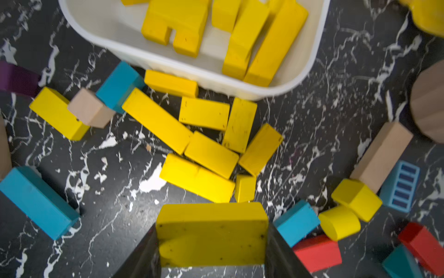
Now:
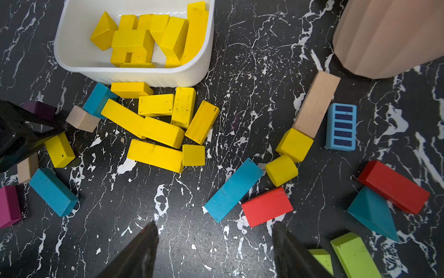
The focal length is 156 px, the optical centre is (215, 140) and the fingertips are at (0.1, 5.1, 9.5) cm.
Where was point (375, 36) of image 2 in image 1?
out of view
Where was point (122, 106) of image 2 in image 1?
[155, 103]
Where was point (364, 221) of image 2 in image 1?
out of view
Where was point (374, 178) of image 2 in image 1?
[417, 243]
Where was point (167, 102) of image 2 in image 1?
[221, 114]
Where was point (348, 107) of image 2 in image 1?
[412, 169]
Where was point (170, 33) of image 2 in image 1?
[248, 24]
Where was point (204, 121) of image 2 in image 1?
[264, 151]
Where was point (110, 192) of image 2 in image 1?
[128, 213]
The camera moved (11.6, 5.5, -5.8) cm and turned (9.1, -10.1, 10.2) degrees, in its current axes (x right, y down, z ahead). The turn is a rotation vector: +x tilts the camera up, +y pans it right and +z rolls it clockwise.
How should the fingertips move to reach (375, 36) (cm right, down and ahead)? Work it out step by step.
Match in image 1: out of view, so can't triangulate
Estimated depth ~ 16.6 cm
Right of the camera ~ 17.1 cm
Down from the camera ~ -10.4 cm
Offset = (right, down, depth) - fingertips = (17.1, -10.4, 16.6) - (0.1, 5.1, 9.5) = (17.0, -15.5, 7.1) cm
Between the fingers? no
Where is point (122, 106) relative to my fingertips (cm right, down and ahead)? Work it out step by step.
Match in image 1: (155, 103)
Lens distortion: small
With the camera's turn undone = (155, 103) rotated by (-9.1, 10.1, -10.2) degrees = (183, 138)
Disparity in x = 183 - 122 = 61 px
Pixels from centre = 183 - 215 = -32 px
Depth = (focal length * move right - pixels from centre * move ahead) / disparity = (156 * 11.6 - (-32) * (-5.8)) / 61 = (1809.6 - 185.6) / 61 = 1624 / 61 = 26.6 cm
Right of the camera ~ -15.9 cm
Down from the camera ~ -5.5 cm
Offset = (right, down, depth) - fingertips = (-15.9, -5.5, 26.6) - (0.1, 5.1, 9.5) = (-16.0, -10.6, 17.1) cm
Between the fingers? no
